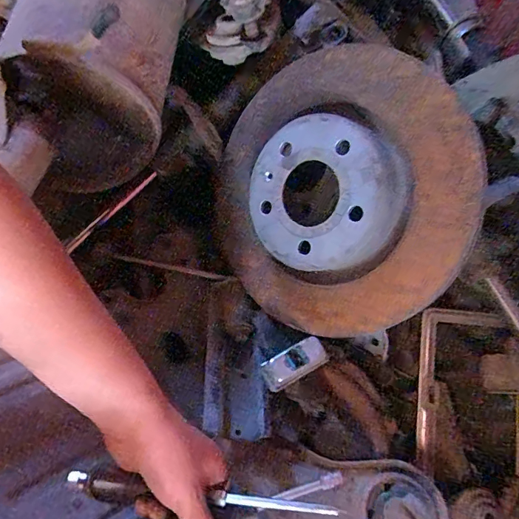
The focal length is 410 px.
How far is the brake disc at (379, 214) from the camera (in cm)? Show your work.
Edges: (351, 43), (351, 337)
Actual size: about 30.7 cm
Apparent size = 337 - 43 = 294 px
Distance = focal length * actual size / apparent size = 410 * 30.7 / 294 = 42.8 cm
